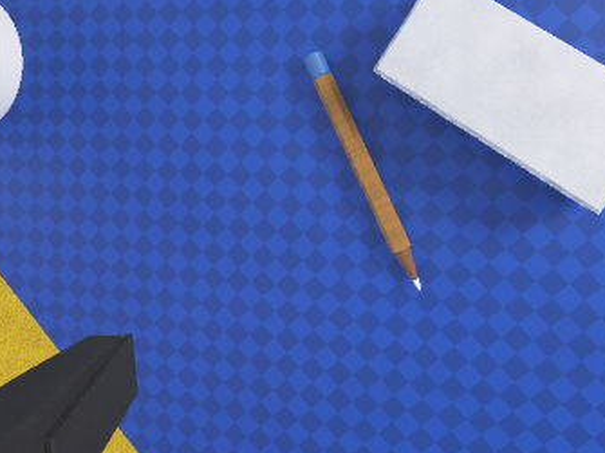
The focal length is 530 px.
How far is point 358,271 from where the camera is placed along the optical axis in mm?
281

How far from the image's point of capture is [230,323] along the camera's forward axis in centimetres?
30.7

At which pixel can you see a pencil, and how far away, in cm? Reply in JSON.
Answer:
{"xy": [362, 161], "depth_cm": 26.1}

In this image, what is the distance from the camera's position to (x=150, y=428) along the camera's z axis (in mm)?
333

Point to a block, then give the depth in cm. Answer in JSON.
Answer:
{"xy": [522, 91], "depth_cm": 21.2}

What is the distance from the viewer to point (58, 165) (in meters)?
0.324

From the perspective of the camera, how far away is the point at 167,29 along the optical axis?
290mm

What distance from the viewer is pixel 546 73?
20.8 cm

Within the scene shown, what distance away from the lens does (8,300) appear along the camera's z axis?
3.898 ft
